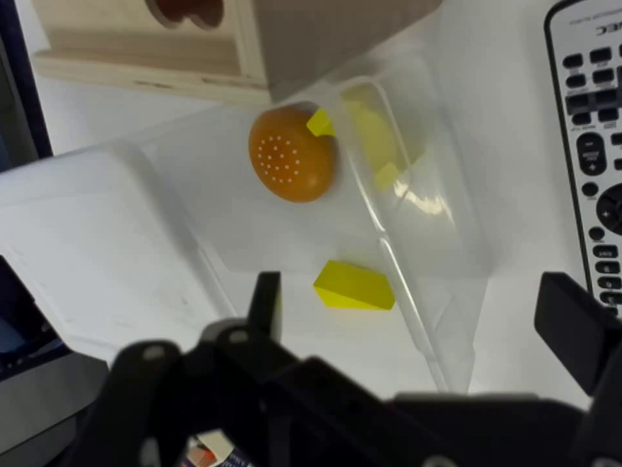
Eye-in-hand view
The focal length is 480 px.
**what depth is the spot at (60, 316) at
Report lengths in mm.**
Around 514 mm.

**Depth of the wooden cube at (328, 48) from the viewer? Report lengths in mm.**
Around 173 mm.

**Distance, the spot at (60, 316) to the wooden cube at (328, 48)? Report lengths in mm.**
Around 464 mm.

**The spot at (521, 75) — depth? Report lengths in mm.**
Around 236 mm.

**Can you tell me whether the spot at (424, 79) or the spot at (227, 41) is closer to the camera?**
The spot at (227, 41).

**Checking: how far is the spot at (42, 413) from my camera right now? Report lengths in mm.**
Around 1236 mm.

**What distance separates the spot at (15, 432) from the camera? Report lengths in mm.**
Around 1204 mm.

